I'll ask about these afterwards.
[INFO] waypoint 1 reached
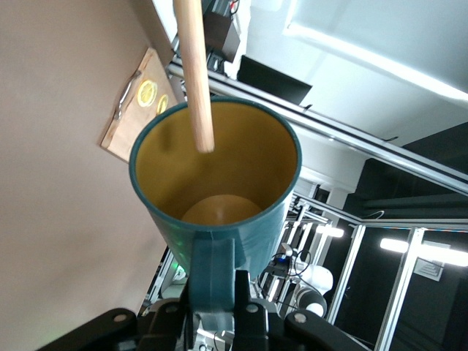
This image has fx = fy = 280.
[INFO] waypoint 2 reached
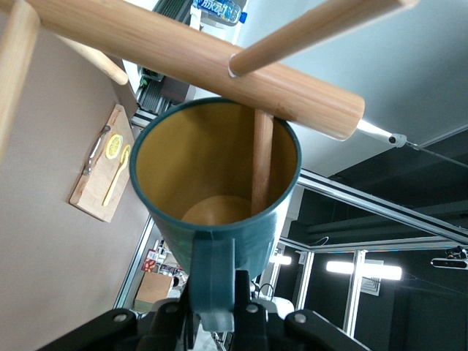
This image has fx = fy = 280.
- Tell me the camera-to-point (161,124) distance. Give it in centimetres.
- 14 cm
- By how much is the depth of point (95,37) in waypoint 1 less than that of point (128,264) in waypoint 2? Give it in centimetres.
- 131 cm
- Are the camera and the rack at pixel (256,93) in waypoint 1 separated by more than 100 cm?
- No
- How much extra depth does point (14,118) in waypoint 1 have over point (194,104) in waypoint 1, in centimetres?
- 23 cm
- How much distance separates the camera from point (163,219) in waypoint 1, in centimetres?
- 11 cm
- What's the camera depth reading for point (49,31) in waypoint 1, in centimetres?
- 36 cm
